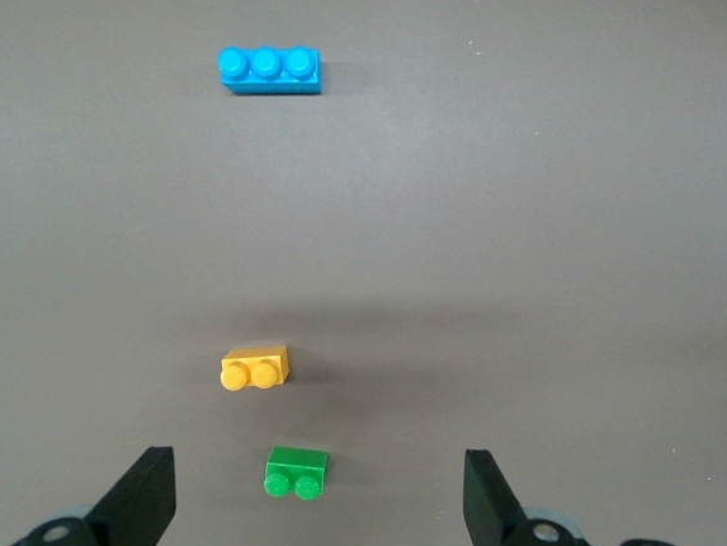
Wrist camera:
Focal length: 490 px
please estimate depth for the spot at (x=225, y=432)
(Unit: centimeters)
roughly 55.8cm
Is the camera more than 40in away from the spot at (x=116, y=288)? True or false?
false
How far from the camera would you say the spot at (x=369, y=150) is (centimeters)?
roughly 51.5cm
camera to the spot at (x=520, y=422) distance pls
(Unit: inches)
roughly 21.8in
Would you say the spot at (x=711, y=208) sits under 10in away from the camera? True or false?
false
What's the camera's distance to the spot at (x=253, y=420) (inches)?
roughly 21.9in
